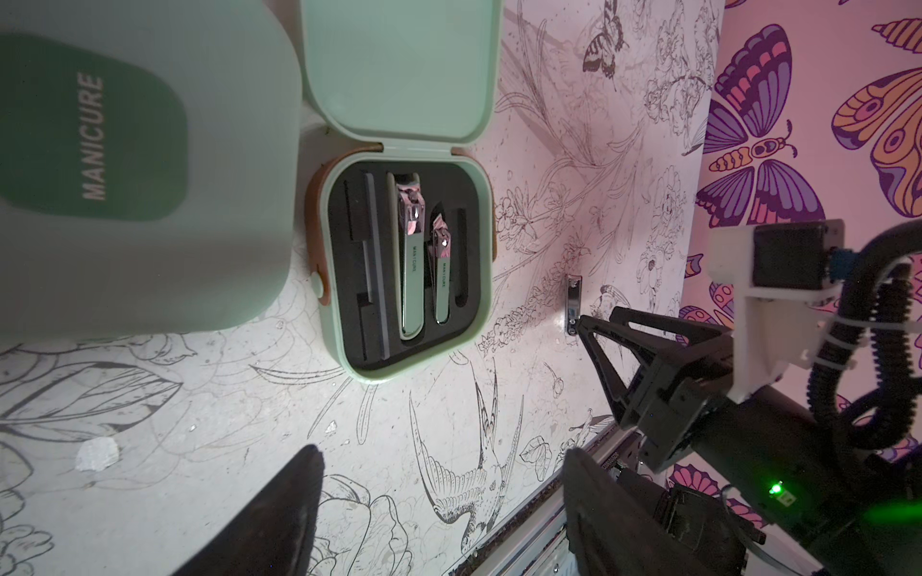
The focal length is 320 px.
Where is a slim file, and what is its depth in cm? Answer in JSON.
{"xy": [375, 258], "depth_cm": 16.1}
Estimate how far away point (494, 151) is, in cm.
22.2
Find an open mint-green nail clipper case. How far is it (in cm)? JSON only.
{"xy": [409, 270], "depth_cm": 17.3}
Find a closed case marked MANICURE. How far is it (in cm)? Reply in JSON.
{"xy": [124, 175], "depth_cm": 9.3}
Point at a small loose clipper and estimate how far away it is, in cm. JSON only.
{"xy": [574, 298], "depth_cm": 30.5}
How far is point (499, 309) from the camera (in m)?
0.25
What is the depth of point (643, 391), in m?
0.21
